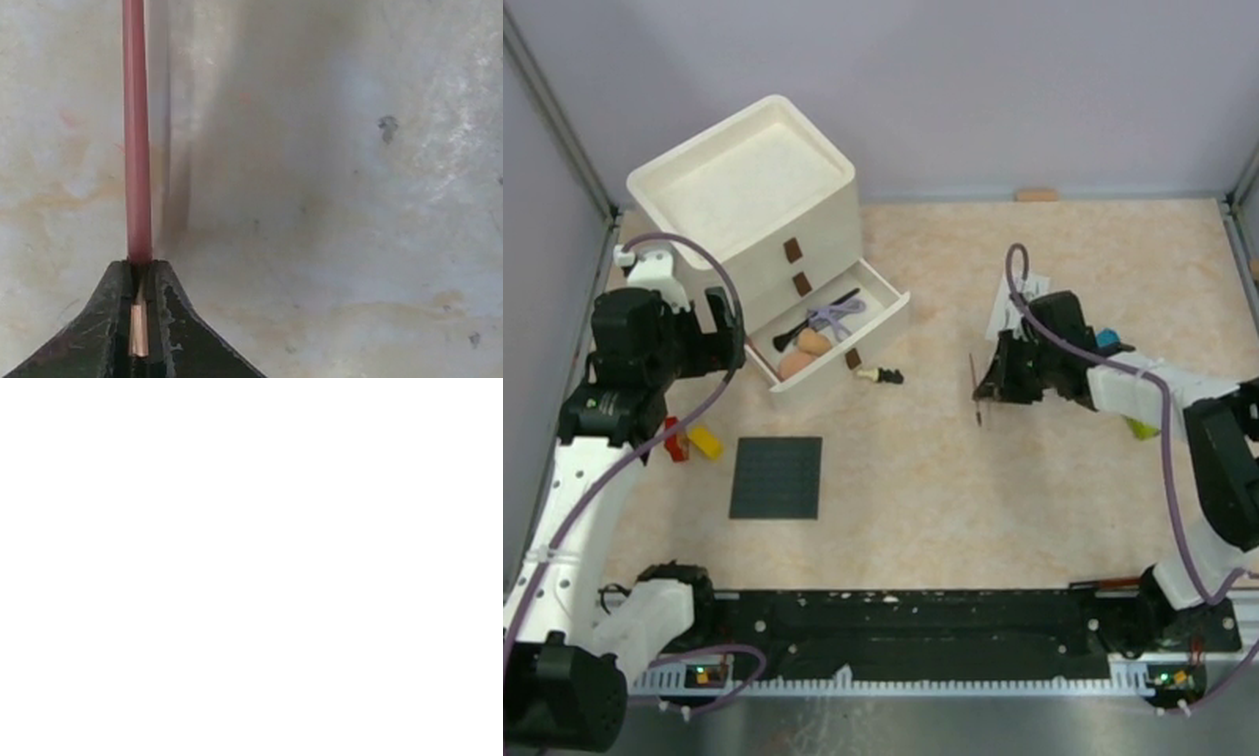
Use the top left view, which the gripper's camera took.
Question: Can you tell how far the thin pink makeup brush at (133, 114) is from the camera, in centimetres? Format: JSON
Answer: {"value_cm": 13.5}

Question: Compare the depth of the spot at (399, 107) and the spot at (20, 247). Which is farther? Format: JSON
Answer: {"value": "spot at (20, 247)"}

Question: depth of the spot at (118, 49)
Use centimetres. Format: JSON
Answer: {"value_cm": 13.2}

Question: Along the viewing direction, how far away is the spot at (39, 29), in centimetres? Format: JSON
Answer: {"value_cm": 13.3}

